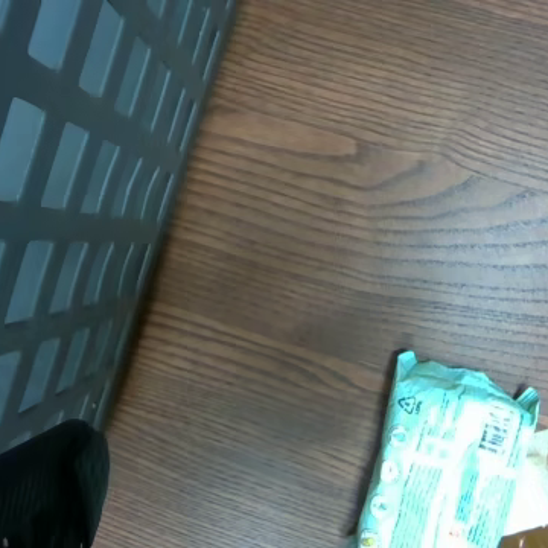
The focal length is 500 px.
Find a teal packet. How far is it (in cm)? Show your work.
Position in the image: (460, 426)
Endpoints: (381, 448), (515, 483)
Size in pixels = sqrt((515 - 381)**2 + (483 - 448)**2) = 138 px
Real size ~ 7.1 cm
Depth = focal length * real size / size in pixels = 500 * 7.1 / 138 = 25.7 cm
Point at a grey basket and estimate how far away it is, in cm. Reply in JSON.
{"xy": [26, 99], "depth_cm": 12.6}
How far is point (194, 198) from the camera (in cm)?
28.8
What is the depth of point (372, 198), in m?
0.281
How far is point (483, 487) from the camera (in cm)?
25.6
